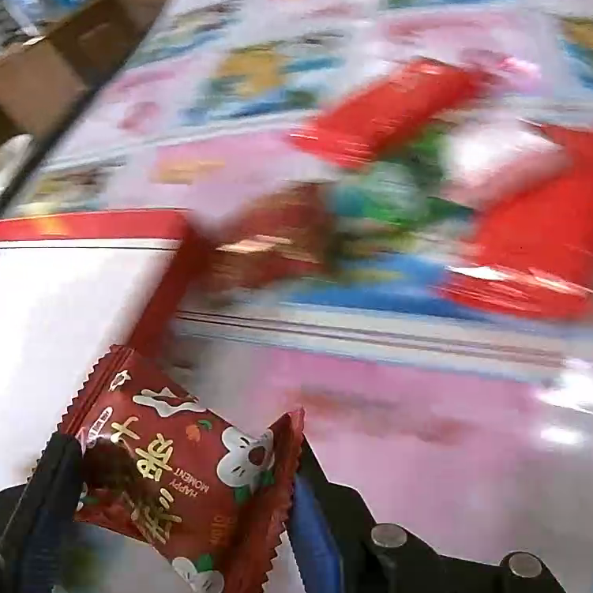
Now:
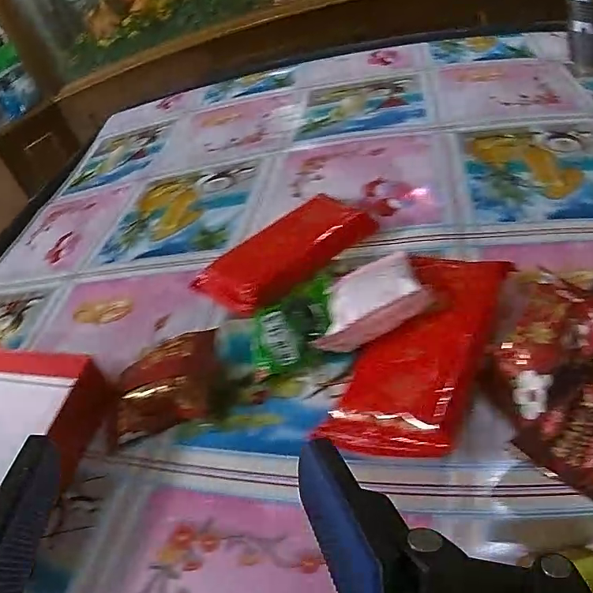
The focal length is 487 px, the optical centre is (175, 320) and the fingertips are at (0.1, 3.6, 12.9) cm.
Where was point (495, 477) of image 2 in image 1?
out of view
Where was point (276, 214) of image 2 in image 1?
[373, 76]
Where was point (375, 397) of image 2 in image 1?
[506, 255]
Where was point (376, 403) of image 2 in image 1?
[508, 260]
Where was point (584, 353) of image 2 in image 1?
out of view
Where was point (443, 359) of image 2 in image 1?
[575, 220]
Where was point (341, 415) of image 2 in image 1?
[470, 272]
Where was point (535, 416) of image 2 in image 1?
out of view
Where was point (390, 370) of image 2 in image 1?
[518, 228]
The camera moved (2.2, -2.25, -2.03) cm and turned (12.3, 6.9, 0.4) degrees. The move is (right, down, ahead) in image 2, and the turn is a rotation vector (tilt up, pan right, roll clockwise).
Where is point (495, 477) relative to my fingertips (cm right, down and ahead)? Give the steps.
Same point in image 1: out of view, so can't triangulate
Depth ≈ 14.6 cm
Right of the camera ≈ 12.0 cm
Down from the camera ≈ 5.9 cm
From the fingertips = (right, down, depth) - fingertips = (12.0, 5.9, 14.6) - (0.1, 3.6, 12.9) = (11.9, 2.3, 1.7) cm
Between the fingers? no
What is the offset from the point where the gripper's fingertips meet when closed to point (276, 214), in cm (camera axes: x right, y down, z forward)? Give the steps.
Same point in image 1: (373, 76)
Lens distortion: too large to triangulate
Depth ≈ 33.1 cm
Right of the camera ≈ 7.1 cm
Down from the camera ≈ -7.4 cm
From the fingertips = (right, down, depth) - fingertips = (7.1, -7.4, 33.1) - (0.1, 3.6, 12.9) = (7.0, -11.0, 20.2) cm
Between the fingers? no
